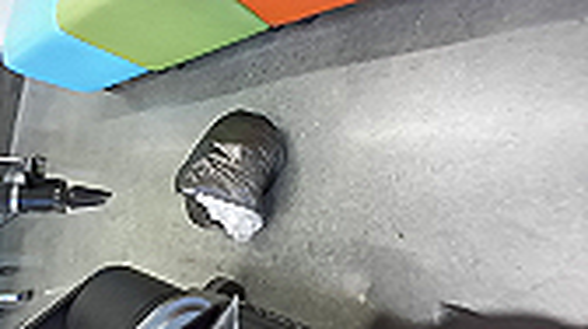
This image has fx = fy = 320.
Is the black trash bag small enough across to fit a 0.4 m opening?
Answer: Yep
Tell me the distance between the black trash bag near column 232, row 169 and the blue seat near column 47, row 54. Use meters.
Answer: 0.919 m
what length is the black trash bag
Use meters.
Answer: 0.342 m
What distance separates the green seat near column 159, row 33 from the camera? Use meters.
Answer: 0.960 m
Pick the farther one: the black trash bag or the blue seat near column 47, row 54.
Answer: The blue seat
